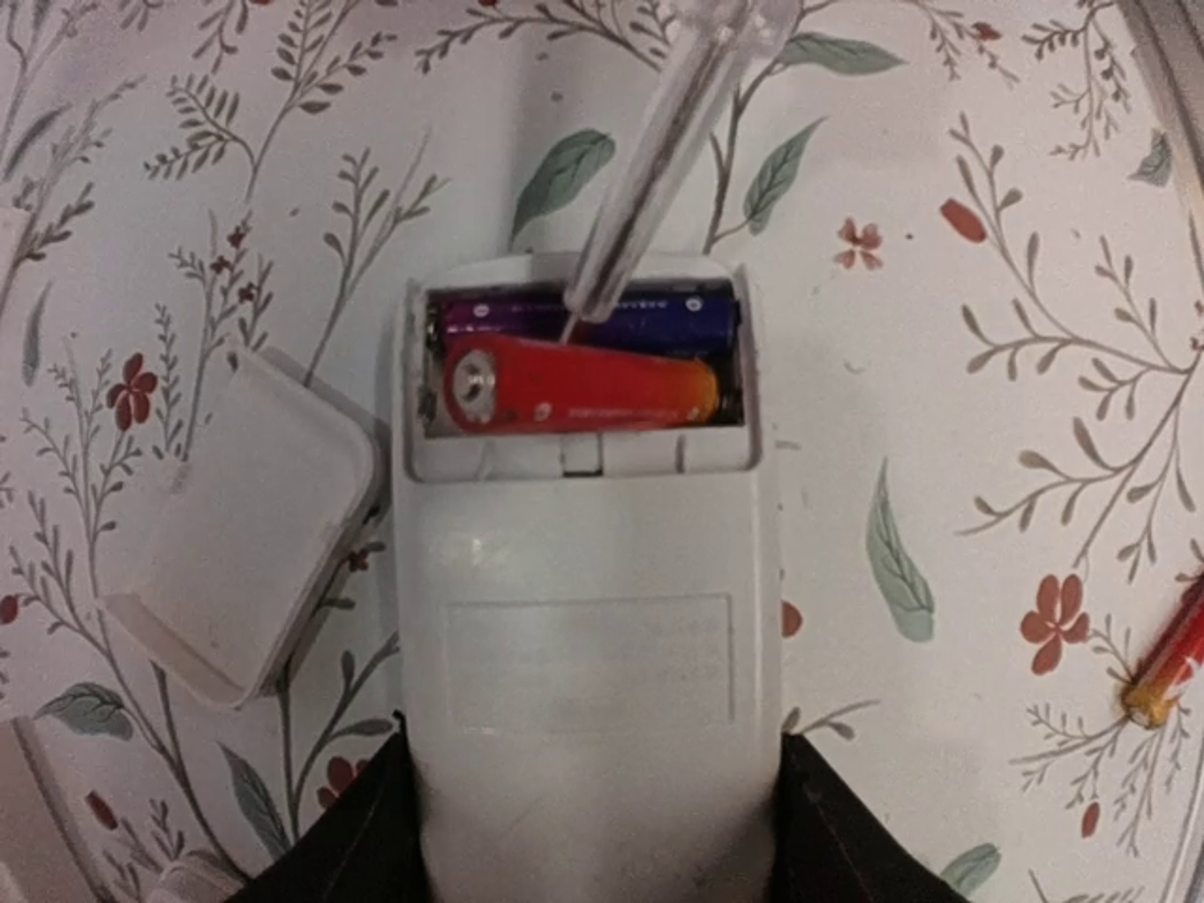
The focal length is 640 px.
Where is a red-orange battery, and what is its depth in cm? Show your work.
Location: (508, 386)
Edge pixels: (444, 384), (719, 384)
Size in the image = 719 − 444 = 275 px
True size ≈ 3.9 cm
Distance = focal length × true size / size in the image = 640 × 3.9 / 275 = 9.1 cm
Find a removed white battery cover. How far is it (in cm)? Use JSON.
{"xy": [269, 499], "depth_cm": 9.9}
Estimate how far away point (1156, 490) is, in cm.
10.0
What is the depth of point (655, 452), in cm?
8.8
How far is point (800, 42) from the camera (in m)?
0.112
